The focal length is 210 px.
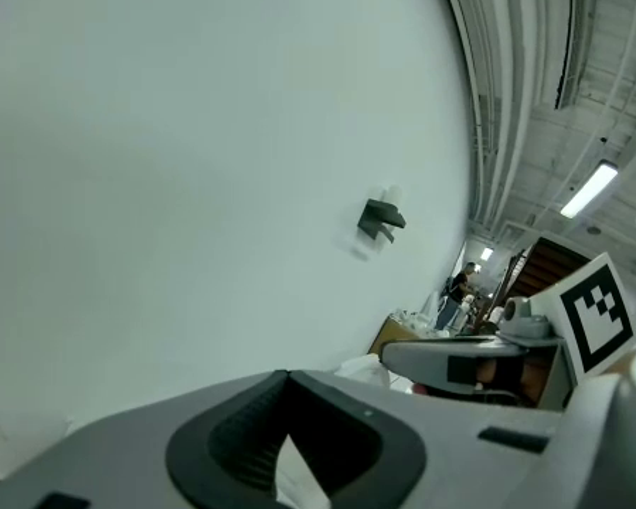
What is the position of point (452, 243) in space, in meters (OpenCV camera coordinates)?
(1.852, -0.170, 2.761)

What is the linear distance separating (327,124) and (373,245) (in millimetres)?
515

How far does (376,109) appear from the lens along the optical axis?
1.923 feet

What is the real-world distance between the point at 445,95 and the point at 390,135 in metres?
0.772

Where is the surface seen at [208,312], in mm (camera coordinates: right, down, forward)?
(-227, 122, 401)

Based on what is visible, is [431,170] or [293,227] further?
[431,170]

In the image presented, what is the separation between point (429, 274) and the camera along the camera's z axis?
2130 millimetres

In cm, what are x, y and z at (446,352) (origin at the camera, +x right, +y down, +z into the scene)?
(9.3, 6.7, 13.4)

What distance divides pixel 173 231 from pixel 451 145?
170.7cm

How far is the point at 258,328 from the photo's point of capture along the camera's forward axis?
1.735 ft

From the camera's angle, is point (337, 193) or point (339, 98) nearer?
point (339, 98)

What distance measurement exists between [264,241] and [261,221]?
0.150 feet

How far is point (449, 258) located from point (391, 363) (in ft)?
11.472

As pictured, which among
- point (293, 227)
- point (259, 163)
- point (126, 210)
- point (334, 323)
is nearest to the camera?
point (126, 210)

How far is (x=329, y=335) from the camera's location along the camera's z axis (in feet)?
2.852

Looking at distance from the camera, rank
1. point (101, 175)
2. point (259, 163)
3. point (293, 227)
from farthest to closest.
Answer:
1. point (293, 227)
2. point (259, 163)
3. point (101, 175)

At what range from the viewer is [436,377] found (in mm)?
134

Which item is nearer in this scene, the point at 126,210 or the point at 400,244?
the point at 126,210

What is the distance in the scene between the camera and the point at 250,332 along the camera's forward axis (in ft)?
1.679

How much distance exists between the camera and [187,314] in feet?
1.194

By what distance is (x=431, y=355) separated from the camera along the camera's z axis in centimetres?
14.1

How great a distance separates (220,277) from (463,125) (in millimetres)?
2141

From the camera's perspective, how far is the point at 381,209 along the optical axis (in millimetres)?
675
